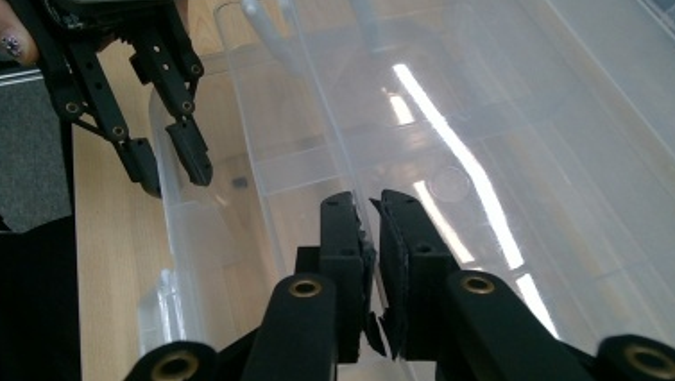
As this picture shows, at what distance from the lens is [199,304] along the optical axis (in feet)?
0.625

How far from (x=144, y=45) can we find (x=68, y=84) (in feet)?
0.142

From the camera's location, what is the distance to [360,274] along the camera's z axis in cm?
7.8

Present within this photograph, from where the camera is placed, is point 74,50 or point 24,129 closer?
point 74,50

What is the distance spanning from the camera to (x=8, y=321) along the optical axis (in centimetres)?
29.2

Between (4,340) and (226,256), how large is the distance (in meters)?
0.172

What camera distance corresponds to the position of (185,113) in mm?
227

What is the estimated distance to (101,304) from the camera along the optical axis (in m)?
0.269

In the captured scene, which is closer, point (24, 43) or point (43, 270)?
point (24, 43)

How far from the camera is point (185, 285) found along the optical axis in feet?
0.605

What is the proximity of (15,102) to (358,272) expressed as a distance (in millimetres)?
1478

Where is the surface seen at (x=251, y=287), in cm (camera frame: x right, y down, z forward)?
(-6.2, 7.0, 27.9)

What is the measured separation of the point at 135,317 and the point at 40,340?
0.112 meters

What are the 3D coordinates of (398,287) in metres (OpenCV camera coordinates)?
(0.013, 0.020, 0.081)

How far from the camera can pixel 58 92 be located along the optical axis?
19.1 cm

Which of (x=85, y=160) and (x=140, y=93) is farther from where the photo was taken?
(x=140, y=93)

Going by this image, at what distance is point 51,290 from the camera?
1.108ft
